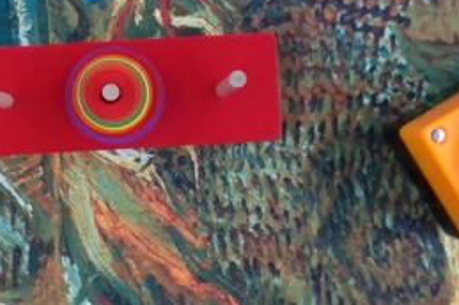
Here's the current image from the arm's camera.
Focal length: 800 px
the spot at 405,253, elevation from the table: 0.0 centimetres
